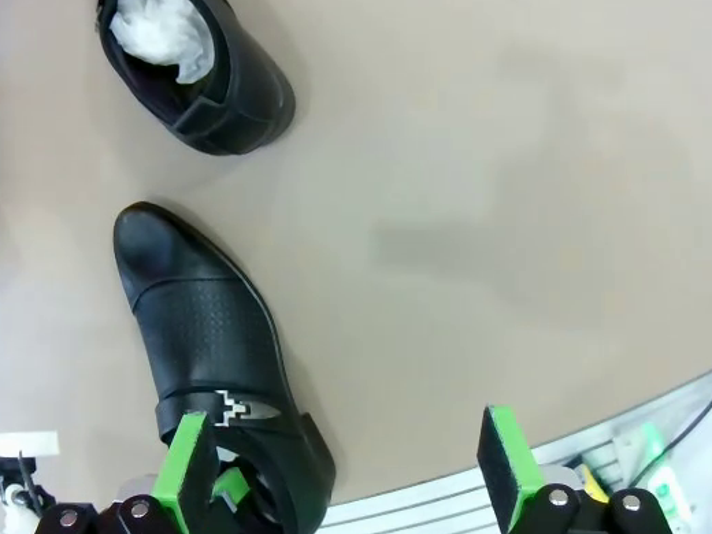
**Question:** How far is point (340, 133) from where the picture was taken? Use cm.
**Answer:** 32

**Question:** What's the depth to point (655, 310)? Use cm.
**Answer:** 30

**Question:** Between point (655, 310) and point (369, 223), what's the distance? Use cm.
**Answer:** 21

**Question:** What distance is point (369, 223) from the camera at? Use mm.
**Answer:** 327

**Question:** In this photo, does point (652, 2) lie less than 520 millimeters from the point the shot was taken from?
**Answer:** yep

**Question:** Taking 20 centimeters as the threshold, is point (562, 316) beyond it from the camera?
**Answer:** yep

